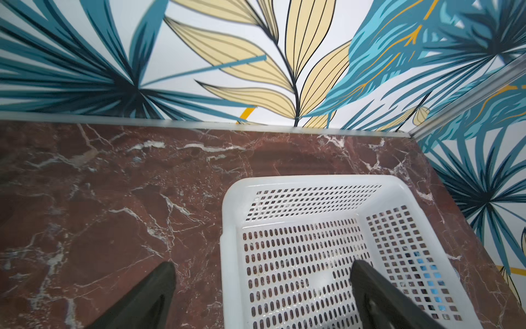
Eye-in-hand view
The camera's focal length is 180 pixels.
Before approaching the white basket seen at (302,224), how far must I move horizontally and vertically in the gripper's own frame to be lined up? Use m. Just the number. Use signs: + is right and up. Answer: +0.075, -0.165
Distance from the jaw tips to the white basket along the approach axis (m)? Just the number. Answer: 0.200
